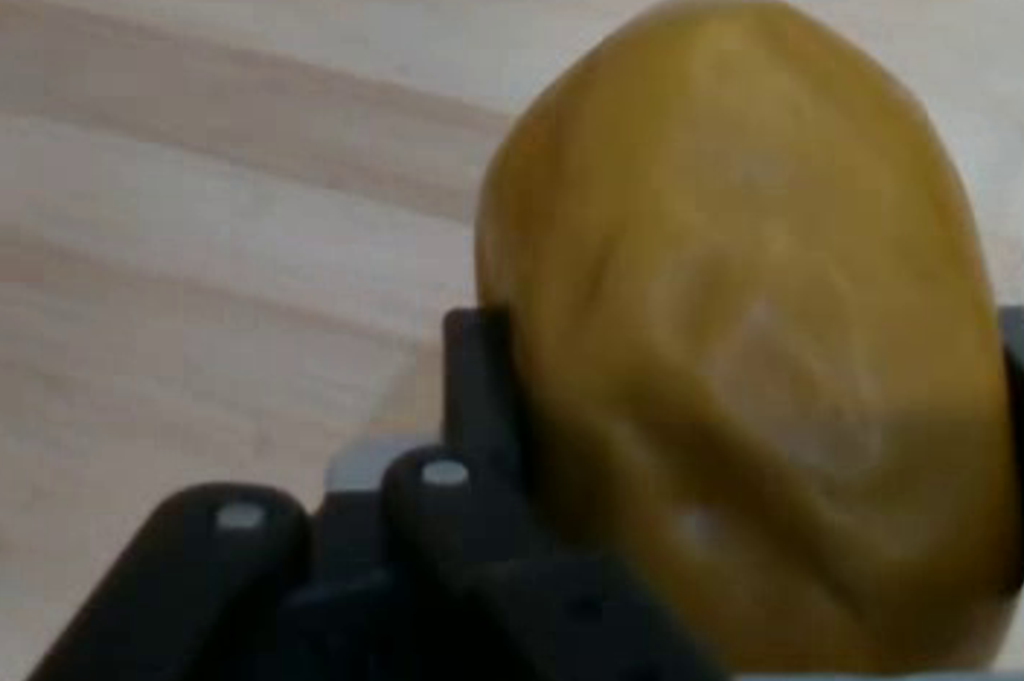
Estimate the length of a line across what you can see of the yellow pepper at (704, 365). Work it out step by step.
True size ≈ 4.5 cm
Edge pixels: (532, 413), (990, 288)
Apparent size = √((990 − 532)² + (413 − 288)²) = 475 px
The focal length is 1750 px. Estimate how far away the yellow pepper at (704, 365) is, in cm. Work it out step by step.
Distance from the camera = focal length × true size / apparent size = 1750 × 4.5 / 475 = 16.6 cm
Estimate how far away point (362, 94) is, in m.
0.337
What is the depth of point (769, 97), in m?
0.170
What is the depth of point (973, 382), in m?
0.159
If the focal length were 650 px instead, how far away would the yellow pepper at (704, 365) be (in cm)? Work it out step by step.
Distance from the camera = focal length × true size / apparent size = 650 × 4.5 / 475 = 6.2 cm
